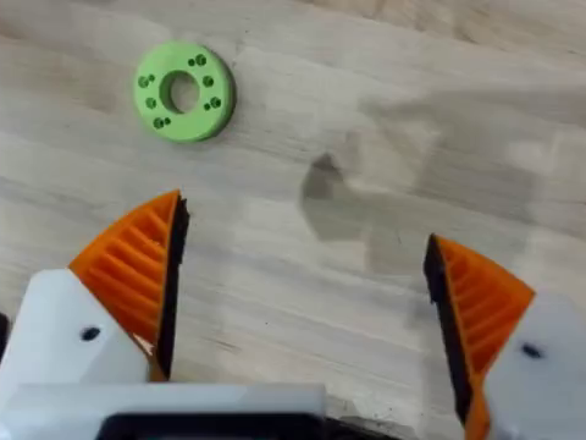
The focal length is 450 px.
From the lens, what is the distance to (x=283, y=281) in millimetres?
442

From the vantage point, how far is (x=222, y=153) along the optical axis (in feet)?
1.405

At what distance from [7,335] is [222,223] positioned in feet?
0.916

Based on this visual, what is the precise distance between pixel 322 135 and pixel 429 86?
10.2 cm

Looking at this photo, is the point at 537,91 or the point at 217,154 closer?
the point at 537,91

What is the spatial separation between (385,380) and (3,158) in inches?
17.62

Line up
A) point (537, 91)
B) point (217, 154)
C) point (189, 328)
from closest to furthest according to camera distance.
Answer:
point (537, 91)
point (217, 154)
point (189, 328)

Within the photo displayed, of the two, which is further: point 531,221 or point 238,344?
point 238,344

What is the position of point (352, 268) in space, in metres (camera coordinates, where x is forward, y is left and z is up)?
(0.427, -0.057, -0.046)

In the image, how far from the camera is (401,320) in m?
0.428

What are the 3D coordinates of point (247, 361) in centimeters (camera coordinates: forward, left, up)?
(46.7, 4.7, -14.6)

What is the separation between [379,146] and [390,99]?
0.042 m

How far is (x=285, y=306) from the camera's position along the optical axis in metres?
0.447

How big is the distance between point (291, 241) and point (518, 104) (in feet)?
0.776

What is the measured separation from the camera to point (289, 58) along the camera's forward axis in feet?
1.311

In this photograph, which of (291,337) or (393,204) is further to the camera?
(291,337)

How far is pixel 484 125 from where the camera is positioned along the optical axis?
380 mm

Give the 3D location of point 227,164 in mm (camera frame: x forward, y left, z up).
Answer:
(430, 62, 53)

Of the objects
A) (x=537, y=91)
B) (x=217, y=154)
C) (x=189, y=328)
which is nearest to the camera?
(x=537, y=91)

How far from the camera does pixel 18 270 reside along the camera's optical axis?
0.495 metres

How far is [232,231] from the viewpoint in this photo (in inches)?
17.40

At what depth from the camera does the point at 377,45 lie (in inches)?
15.10

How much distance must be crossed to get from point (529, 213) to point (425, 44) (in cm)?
17.4
